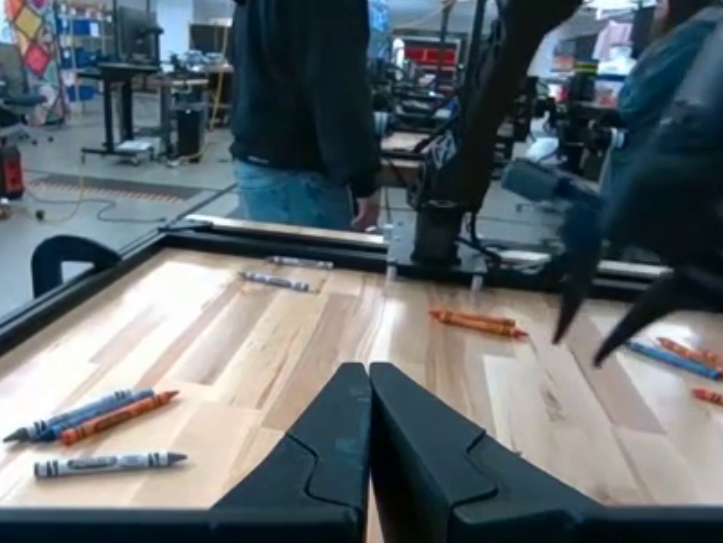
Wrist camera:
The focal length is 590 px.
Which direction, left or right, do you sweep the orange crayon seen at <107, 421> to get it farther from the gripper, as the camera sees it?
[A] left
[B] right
A
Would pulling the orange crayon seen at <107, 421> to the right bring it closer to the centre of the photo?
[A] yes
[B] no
A
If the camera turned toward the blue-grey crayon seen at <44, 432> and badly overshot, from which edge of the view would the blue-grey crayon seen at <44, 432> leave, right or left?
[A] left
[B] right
B
